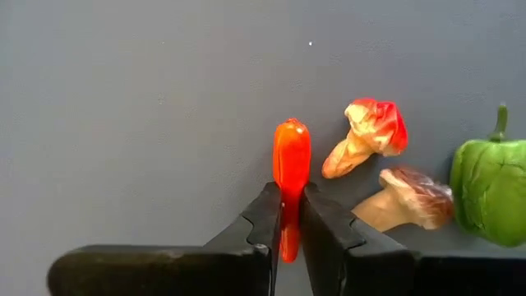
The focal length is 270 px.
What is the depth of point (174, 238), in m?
0.111
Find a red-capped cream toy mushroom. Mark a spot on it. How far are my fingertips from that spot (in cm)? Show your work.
Where the fingertips would meet: pixel (290, 197), depth ≈ 11.0 cm
Red-capped cream toy mushroom: pixel (370, 135), depth ≈ 9.0 cm
Ahead = object depth − fingertip depth = 9.0 − 11.0 = -2.0 cm
Right of the fingertips ≈ 2.6 cm
Down from the fingertips ≈ -2.4 cm
Straight-line distance = √(ahead² + right² + down²) = √((-2.0)² + 2.6² + (-2.4)²) = 4.1 cm
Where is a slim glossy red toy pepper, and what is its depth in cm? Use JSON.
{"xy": [291, 164], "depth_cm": 9.8}
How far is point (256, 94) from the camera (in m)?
0.112
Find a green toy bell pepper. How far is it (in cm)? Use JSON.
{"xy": [490, 189], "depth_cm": 9.1}
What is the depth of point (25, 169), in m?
0.112
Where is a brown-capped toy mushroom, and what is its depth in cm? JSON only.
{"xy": [407, 200], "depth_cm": 8.9}
